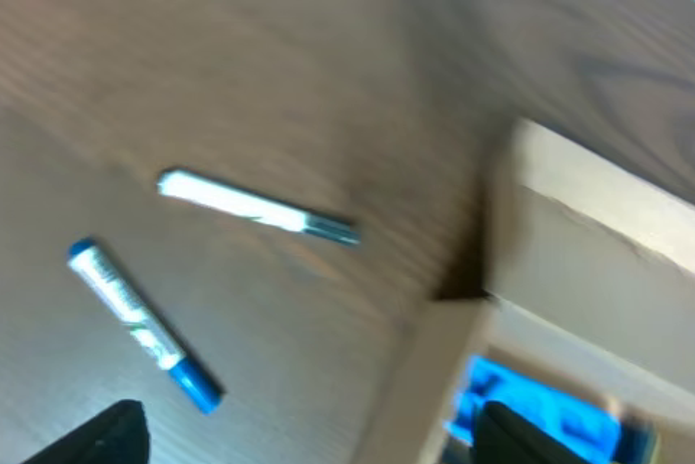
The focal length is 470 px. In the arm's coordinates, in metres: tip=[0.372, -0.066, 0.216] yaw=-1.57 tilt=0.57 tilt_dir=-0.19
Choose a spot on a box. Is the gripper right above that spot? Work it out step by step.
Box: pixel (619, 312)
Where the gripper would land: (263, 343)
Gap right in the picture ≈ 0.198 m
Gap up in the picture ≈ 0.024 m
Picture right, in the arm's axes = (cos(yaw), sin(yaw)) = (cos(-1.57), sin(-1.57)) = (0.001, -1.000)
Picture up, in the arm's axes = (-sin(yaw), cos(yaw)) = (1.000, 0.001)
Move = gap right · picture right + gap up · picture up = 0.198 · (0.001, -1.000) + 0.024 · (1.000, 0.001) = (0.024, -0.198) m
Goal = tip + move = (0.372, -0.066) + (0.024, -0.198) = (0.396, -0.264) m
Distance to move = √(0.024² + (-0.198)²) = 0.199 m
Lined up (within 0.02 m)? 0.199 ≥ 0.02, so no
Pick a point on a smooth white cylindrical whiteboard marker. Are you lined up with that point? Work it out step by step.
Smooth white cylindrical whiteboard marker: pixel (90, 262)
Where the gripper would land: (263, 343)
Gap right in the picture ≈ -0.112 m
Gap up in the picture ≈ 0.051 m
Picture right, in the arm's axes = (cos(yaw), sin(yaw)) = (cos(-1.57), sin(-1.57)) = (0.001, -1.000)
Picture up, in the arm's axes = (-sin(yaw), cos(yaw)) = (1.000, 0.001)
Move = gap right · picture right + gap up · picture up = -0.112 · (0.001, -1.000) + 0.051 · (1.000, 0.001) = (0.051, 0.112) m
Goal = tip + move = (0.372, -0.066) + (0.051, 0.112) = (0.423, 0.046) m
Distance to move = √(0.051² + 0.112²) = 0.123 m
Lined up (within 0.02 m)? 0.123 ≥ 0.02, so no
